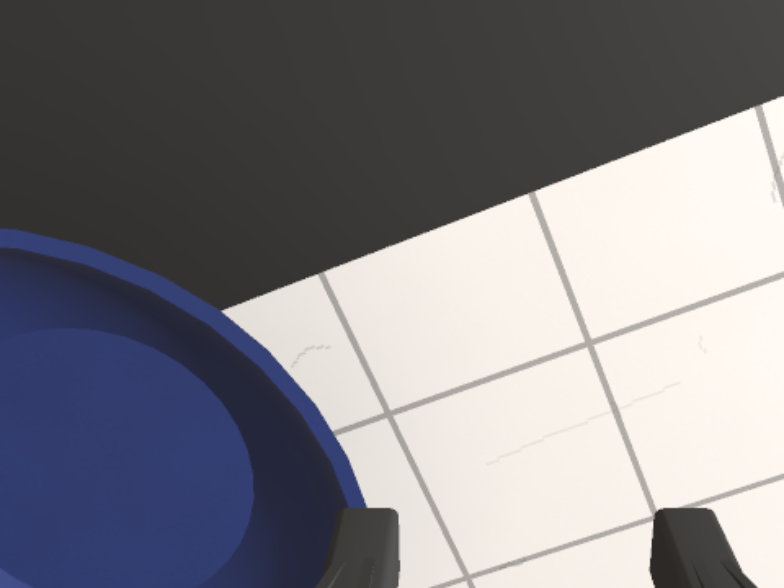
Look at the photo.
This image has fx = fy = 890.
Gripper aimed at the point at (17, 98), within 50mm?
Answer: nope
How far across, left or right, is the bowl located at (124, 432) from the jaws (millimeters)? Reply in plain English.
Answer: 78mm to the left to line up with the bowl located at (124, 432).
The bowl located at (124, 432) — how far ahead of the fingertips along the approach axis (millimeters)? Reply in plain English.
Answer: Roughly 43mm.
